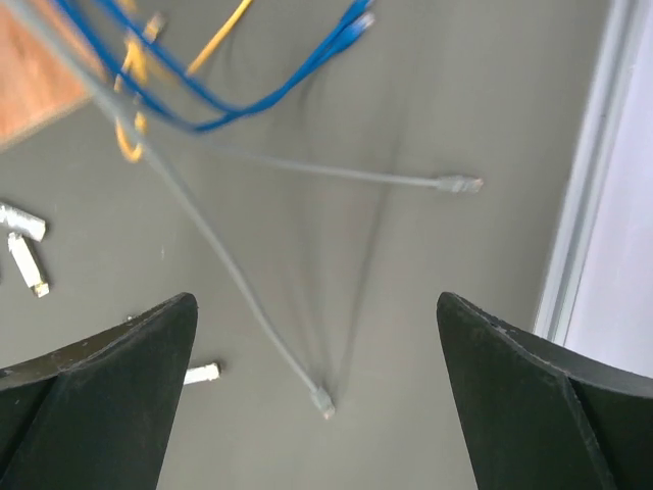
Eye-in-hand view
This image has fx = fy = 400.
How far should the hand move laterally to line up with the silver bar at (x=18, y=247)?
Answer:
left by 27.9 centimeters
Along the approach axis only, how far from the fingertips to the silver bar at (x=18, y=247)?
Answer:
15.5 centimeters
